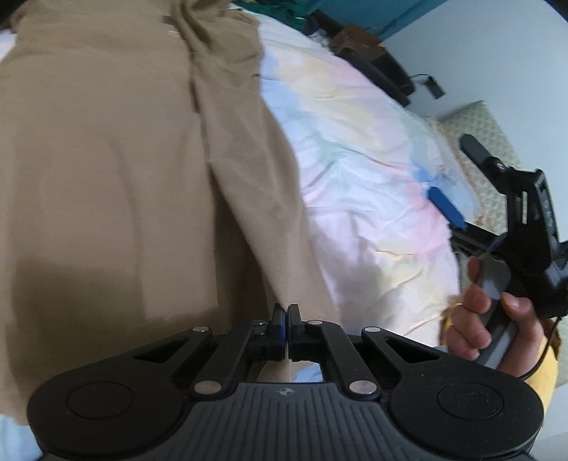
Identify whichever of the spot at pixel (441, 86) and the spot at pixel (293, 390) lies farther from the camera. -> the spot at pixel (441, 86)
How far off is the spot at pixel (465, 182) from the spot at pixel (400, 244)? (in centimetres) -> roughly 99.8 centimetres
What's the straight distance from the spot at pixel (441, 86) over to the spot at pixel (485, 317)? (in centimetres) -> roughly 186.7 centimetres
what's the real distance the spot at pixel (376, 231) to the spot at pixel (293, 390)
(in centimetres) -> roughly 40.5 centimetres
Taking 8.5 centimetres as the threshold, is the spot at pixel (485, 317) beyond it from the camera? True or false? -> true
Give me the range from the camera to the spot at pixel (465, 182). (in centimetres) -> roughly 110.6 centimetres
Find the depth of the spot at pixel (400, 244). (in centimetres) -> roughly 48.2 centimetres
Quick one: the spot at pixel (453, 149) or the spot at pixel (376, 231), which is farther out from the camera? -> the spot at pixel (453, 149)
